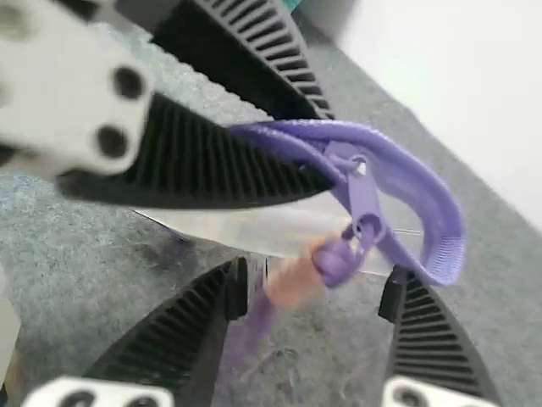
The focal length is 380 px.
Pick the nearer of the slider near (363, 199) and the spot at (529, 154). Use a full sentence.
Looking at the slider near (363, 199) and the spot at (529, 154), the camera sits closer to the slider near (363, 199).
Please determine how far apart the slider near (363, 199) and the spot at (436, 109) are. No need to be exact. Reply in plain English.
Straight-line distance, the slider near (363, 199) to the spot at (436, 109): 0.44 meters.
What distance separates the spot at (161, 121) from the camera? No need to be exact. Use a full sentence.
The distance from the camera to the spot at (161, 121) comes out to 0.08 meters.
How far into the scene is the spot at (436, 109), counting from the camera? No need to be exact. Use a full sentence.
In camera coordinates, the spot at (436, 109) has a depth of 0.51 meters.
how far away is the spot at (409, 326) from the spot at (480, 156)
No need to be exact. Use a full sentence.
The spot at (409, 326) lies at a distance from the spot at (480, 156) of about 0.45 meters.
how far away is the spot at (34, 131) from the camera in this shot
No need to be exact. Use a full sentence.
From the lens, the spot at (34, 131) is about 0.06 meters away.
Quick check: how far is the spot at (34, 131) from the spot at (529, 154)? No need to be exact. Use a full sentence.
The spot at (529, 154) lies at a distance from the spot at (34, 131) of about 0.50 meters.
